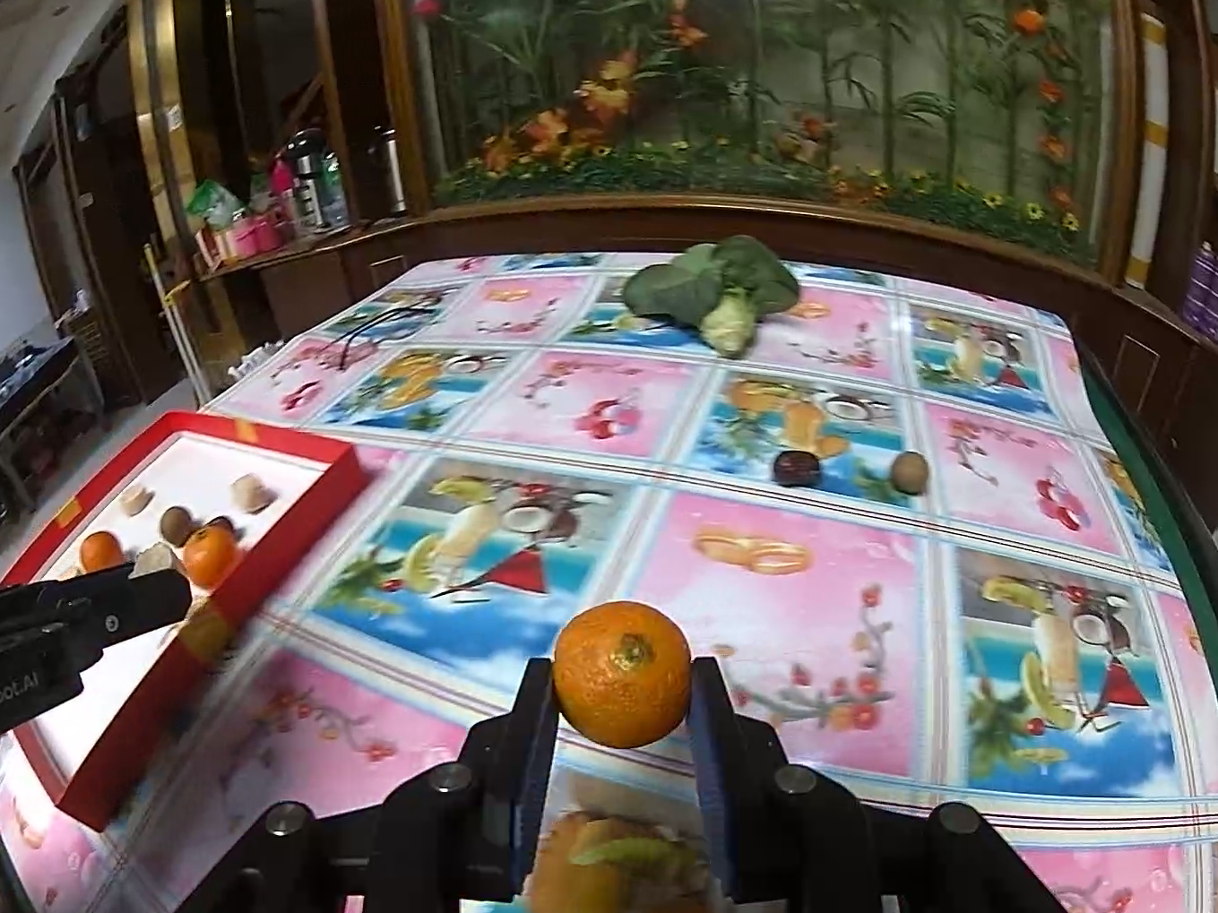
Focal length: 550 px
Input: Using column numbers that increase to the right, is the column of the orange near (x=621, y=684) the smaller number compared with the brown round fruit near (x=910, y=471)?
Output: yes
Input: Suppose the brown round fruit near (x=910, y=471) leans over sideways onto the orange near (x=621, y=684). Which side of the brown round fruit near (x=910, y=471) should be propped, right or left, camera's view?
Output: left
